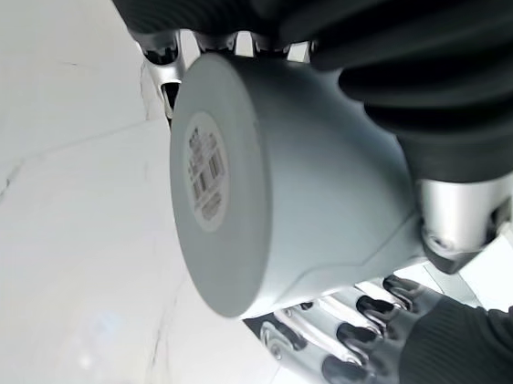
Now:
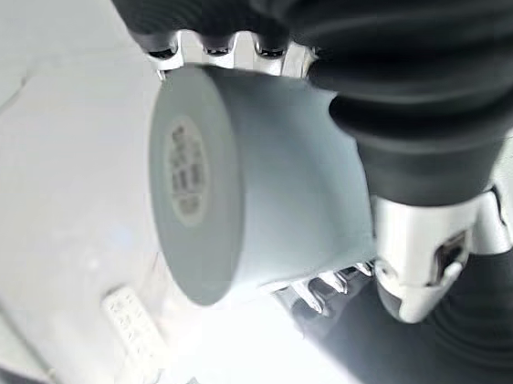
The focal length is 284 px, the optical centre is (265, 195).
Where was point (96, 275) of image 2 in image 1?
[87, 380]
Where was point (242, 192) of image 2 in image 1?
moved
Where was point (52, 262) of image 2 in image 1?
[37, 372]
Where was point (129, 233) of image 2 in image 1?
[122, 323]
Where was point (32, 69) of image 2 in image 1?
[15, 167]
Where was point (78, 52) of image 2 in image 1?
[61, 144]
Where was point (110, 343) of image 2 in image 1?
out of view
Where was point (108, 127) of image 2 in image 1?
[94, 212]
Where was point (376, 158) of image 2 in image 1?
moved
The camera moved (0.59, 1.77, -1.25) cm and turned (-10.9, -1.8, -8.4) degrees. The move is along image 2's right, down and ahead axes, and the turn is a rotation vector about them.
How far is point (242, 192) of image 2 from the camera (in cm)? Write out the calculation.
Same point in image 1: it moved, so can't triangulate
Depth by eye ≈ 8.8 cm
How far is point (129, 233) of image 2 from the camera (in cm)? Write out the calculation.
Same point in image 1: (122, 323)
Lens distortion: small
With the camera's turn undone = (122, 323) rotated by (10.9, 1.8, 8.4) degrees = (129, 242)
Shift in y = 242 - 233 = 9 px, too small to triangulate
Depth by eye ≈ 63.7 cm
